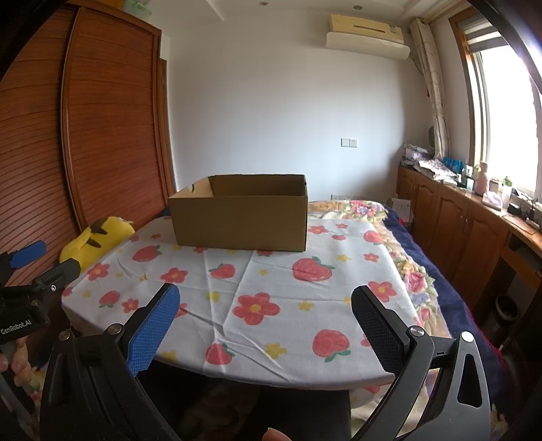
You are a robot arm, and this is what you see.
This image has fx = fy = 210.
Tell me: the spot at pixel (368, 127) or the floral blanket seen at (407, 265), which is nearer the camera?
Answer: The floral blanket seen at (407, 265) is nearer.
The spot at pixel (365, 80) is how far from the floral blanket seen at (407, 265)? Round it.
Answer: 187 centimetres
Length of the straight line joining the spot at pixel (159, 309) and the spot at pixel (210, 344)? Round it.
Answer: Around 19 centimetres.
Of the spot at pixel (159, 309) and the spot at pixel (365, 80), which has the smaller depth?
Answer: It's the spot at pixel (159, 309).
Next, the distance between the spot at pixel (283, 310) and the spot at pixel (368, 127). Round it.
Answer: Estimated: 210 centimetres.
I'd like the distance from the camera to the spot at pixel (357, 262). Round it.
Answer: Close to 39 centimetres.
